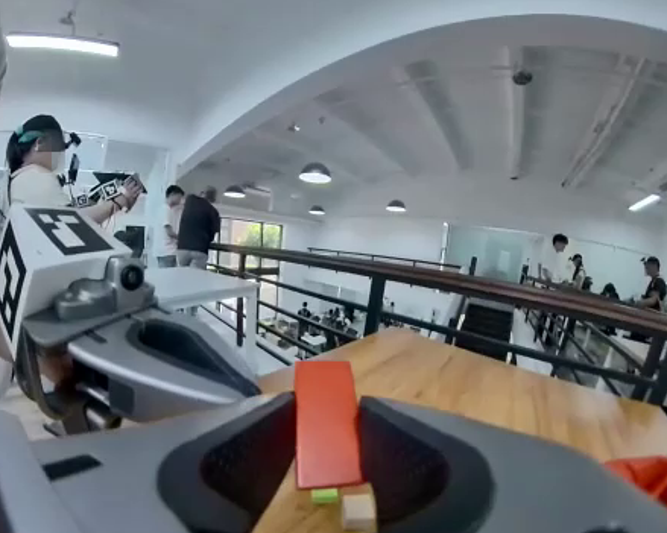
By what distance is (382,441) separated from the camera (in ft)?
0.256

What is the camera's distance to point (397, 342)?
707mm

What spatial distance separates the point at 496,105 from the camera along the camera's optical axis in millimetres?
2768

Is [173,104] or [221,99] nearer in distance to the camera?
[221,99]

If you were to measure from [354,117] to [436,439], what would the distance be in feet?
14.995

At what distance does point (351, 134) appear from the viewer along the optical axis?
14.012 feet

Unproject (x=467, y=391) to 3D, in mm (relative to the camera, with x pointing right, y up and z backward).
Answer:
(313, -284, -443)

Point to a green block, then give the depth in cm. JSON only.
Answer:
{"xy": [324, 497], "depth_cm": 18.8}

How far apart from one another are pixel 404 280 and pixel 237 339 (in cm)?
167.1

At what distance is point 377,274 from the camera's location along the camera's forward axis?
1036 millimetres

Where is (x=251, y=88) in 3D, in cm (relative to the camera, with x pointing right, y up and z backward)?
(-69.9, 155.5, -167.8)

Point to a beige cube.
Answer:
[357,509]

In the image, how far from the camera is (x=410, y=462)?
6.2 centimetres

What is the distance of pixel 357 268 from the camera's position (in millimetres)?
1101

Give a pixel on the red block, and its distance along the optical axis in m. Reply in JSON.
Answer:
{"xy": [325, 424], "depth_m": 0.095}

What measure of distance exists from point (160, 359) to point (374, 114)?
447.6 centimetres

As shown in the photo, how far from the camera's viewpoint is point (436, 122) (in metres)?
3.524

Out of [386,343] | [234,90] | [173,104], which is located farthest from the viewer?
[173,104]

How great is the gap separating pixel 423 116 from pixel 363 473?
4.540 meters

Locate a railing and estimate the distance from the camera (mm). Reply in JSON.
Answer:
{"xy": [526, 299], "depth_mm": 654}
